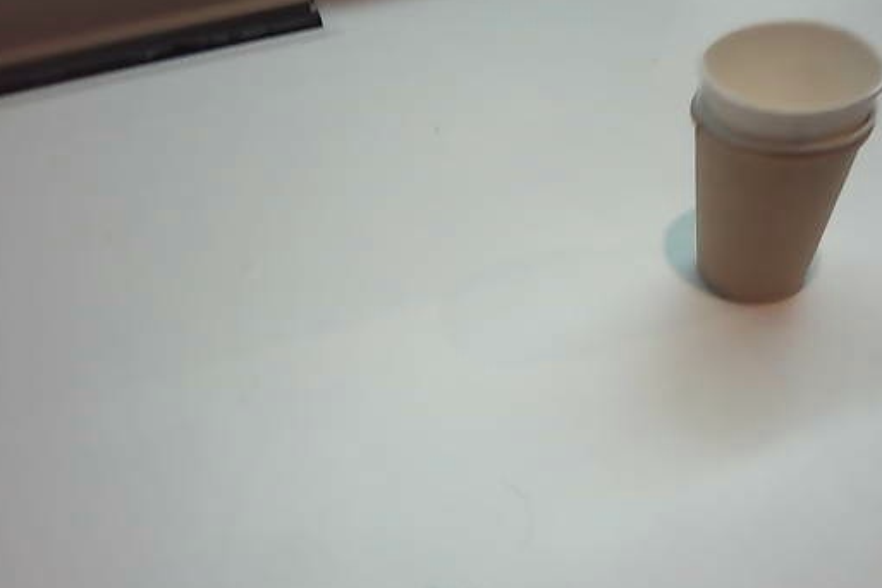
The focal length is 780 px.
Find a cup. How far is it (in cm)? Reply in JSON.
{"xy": [764, 69], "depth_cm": 35.0}
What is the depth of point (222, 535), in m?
0.313
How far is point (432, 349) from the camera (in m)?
0.375
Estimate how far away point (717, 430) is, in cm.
33.0
